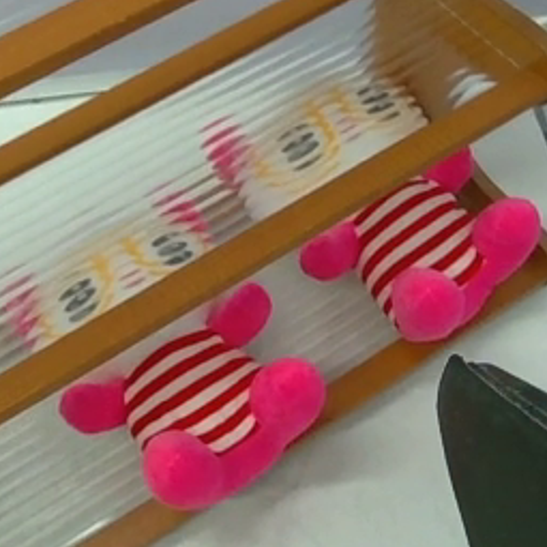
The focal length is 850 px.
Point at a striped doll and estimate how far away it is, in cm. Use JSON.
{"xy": [211, 415], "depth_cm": 43.9}
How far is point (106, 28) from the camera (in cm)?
30.4
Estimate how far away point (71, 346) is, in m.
0.386
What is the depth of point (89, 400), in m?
0.452
